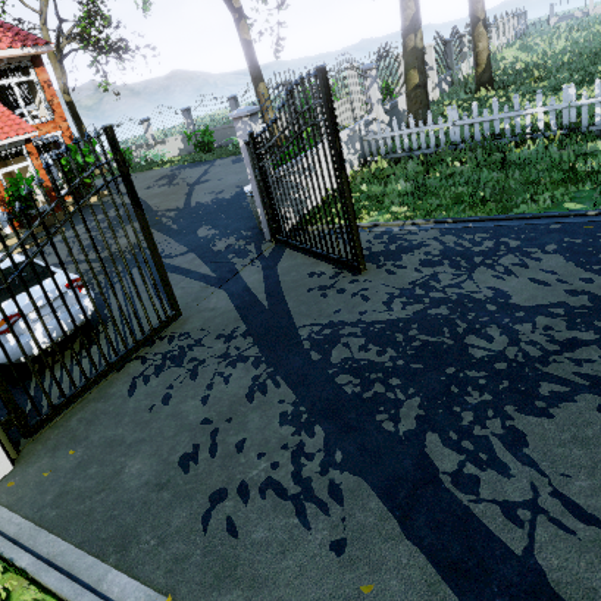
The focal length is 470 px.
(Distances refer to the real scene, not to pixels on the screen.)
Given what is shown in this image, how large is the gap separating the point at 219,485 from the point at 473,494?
2000 millimetres

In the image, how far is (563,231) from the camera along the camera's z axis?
684 centimetres

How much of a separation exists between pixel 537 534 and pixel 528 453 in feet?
2.17

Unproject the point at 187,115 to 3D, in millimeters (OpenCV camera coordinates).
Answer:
(-6250, -10219, 24761)

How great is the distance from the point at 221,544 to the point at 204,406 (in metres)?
1.69

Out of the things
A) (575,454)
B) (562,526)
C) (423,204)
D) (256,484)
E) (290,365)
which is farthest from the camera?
(423,204)

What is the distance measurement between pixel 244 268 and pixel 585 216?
542cm

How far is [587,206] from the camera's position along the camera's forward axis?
7.20m

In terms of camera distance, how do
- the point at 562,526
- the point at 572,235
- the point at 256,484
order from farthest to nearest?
the point at 572,235 > the point at 256,484 > the point at 562,526

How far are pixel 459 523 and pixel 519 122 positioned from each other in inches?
401

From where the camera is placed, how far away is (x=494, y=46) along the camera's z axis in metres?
28.9

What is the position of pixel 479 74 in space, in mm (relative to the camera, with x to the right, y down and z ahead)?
(6593, -8405, 17144)

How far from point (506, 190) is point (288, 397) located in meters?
6.00

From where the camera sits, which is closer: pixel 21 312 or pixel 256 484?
pixel 256 484

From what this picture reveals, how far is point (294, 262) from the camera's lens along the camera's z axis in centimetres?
812

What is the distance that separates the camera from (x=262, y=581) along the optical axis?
3.31m

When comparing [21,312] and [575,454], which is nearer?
[575,454]

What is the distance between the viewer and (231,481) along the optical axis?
411 cm

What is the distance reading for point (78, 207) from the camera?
5.53 m

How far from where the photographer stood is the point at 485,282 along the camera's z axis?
605cm

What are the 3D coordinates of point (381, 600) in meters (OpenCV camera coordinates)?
(0.48, 1.80, 3.04)

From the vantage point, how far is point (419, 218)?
341 inches

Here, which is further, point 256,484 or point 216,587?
point 256,484
